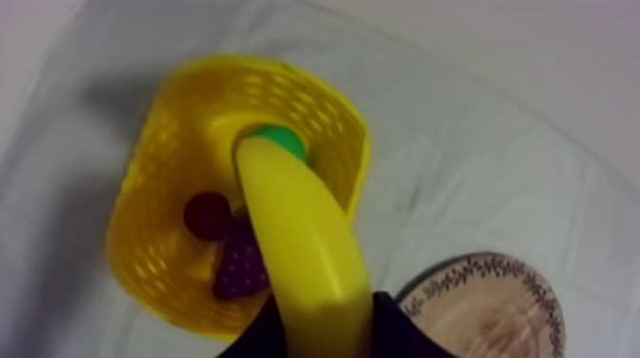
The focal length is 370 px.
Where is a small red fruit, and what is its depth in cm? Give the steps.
Position in the image: (205, 213)
Opposite edges: (200, 238), (215, 193)
Size in pixels = √((215 − 200)² + (238 − 193)²) = 47 px
Actual size ≈ 4.9 cm
Depth = focal length × actual size ÷ size in pixels = 370 × 4.9 ÷ 47 = 38.6 cm
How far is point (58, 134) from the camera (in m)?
0.37
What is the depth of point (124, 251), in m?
0.28
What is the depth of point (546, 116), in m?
0.48
